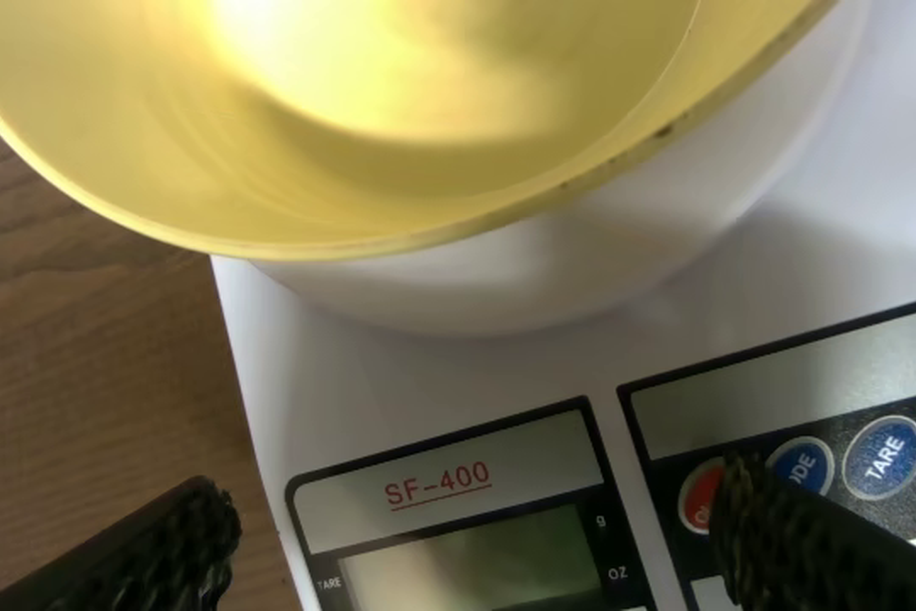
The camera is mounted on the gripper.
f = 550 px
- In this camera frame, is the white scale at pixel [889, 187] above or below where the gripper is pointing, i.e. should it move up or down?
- up
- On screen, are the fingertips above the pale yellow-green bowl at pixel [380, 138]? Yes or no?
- no
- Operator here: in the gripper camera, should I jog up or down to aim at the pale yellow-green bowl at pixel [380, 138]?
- up
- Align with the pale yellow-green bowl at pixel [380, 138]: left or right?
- left
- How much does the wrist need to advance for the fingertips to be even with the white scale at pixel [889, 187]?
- 2.3 centimeters
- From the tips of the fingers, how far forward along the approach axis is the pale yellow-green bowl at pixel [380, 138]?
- 3.2 centimeters
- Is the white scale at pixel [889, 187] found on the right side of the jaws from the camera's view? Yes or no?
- yes
